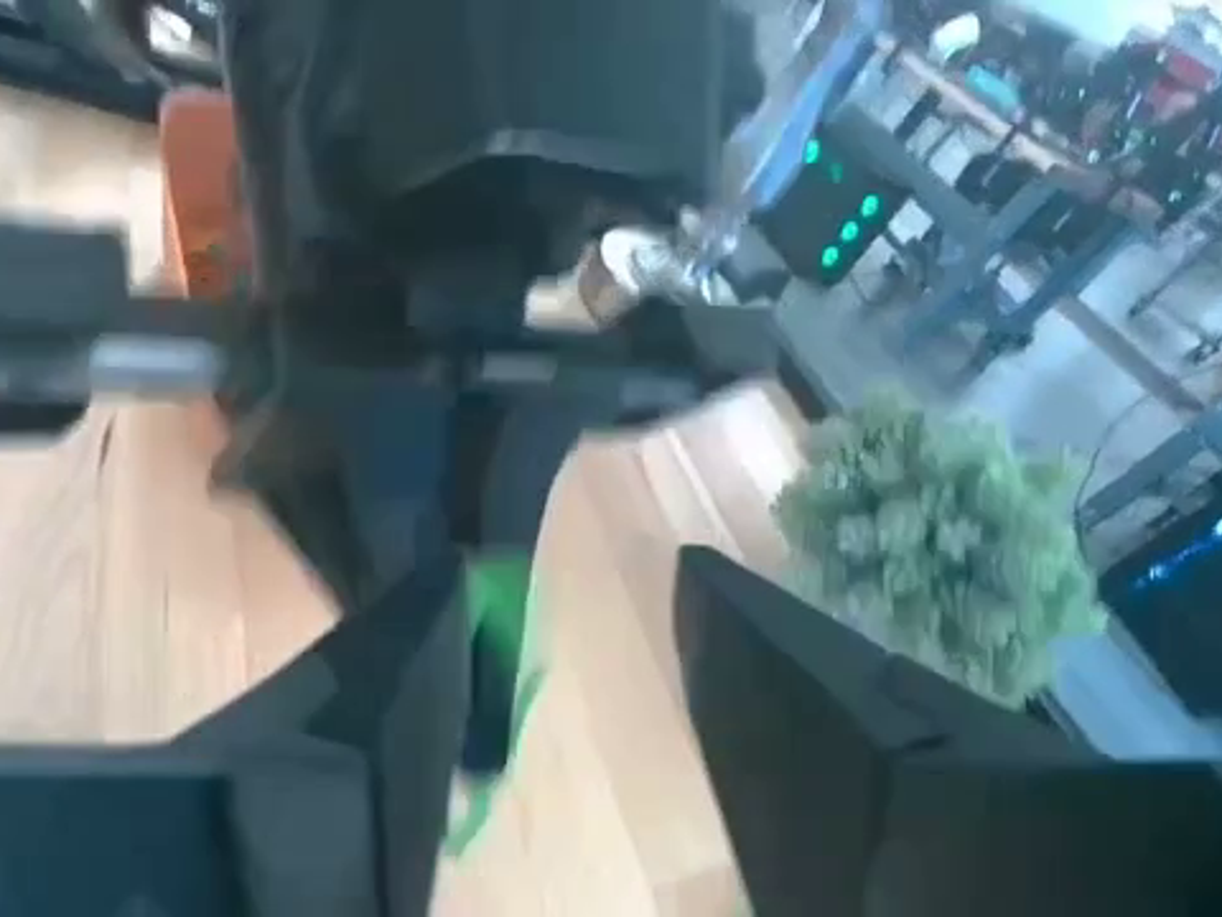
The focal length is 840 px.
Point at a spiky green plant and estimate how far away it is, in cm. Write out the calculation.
Location: (922, 518)
Edges: (804, 468), (1103, 618)
Span in pixels = sqrt((1103 - 804)**2 + (618 - 468)**2) = 335 px
True span ~ 14.4 cm
Depth = focal length * true span / span in pixels = 840 * 14.4 / 335 = 36.1 cm
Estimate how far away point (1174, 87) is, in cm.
292.8
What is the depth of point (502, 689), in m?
0.157
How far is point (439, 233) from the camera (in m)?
0.155
